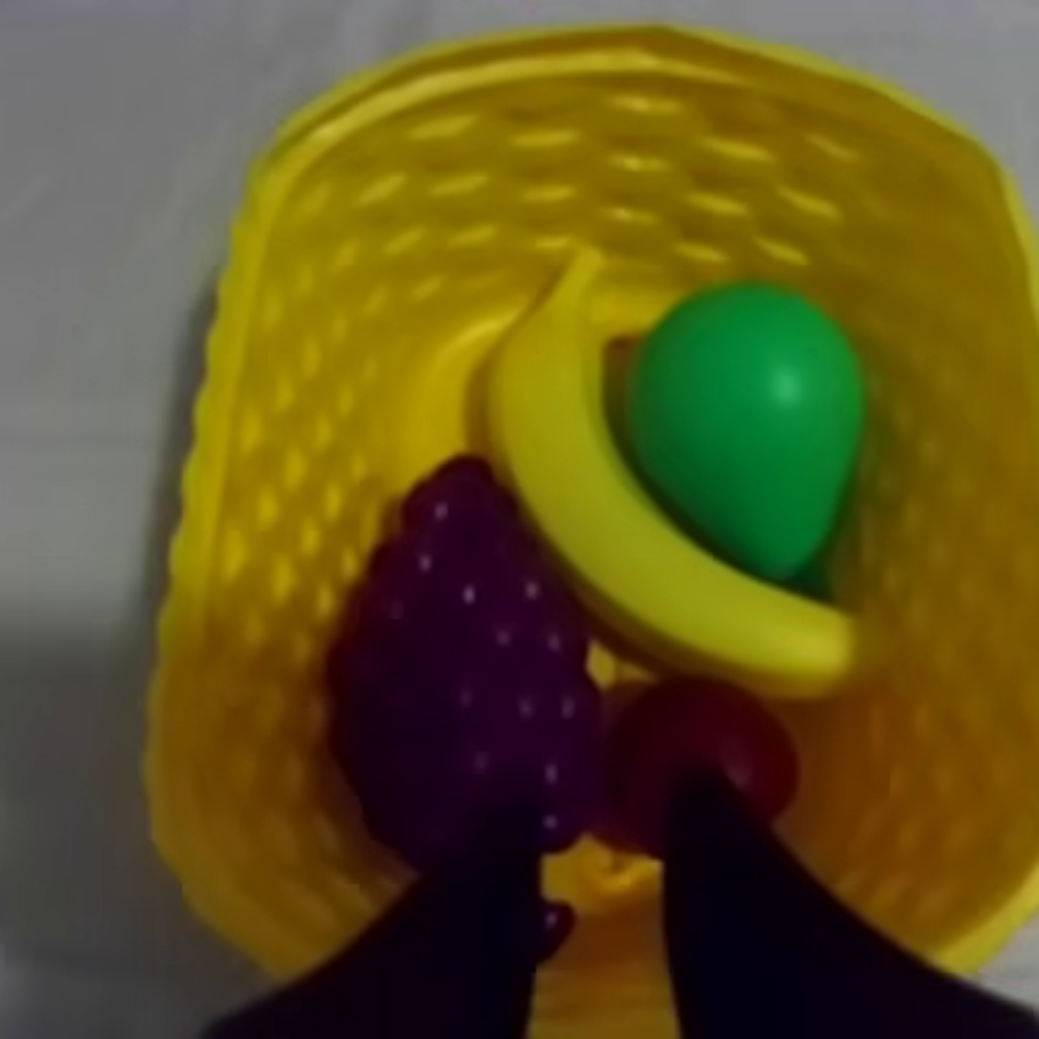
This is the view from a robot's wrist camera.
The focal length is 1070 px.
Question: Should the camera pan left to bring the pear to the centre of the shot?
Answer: no

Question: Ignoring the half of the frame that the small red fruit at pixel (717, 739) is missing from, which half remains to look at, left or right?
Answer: right

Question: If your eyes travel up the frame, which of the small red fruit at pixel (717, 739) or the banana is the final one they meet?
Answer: the banana

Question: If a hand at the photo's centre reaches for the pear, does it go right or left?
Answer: right

